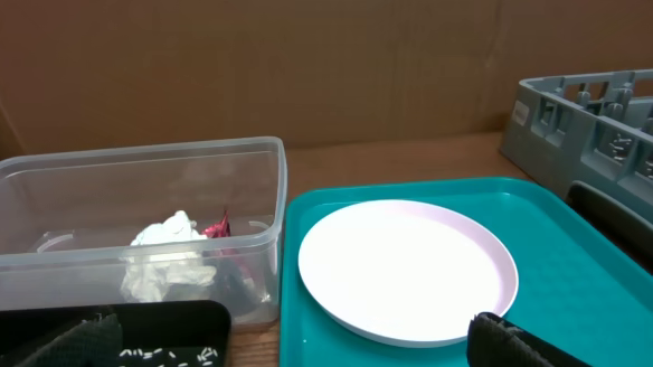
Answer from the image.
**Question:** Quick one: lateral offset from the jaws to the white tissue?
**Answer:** Left: 9.6 cm.

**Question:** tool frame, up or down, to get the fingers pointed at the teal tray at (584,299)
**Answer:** Down.

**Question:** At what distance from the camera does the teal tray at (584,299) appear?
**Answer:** Approx. 29.5 cm.

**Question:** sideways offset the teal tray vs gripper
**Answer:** Right: 23.7 cm.

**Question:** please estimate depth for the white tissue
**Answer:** Approx. 25.2 cm.

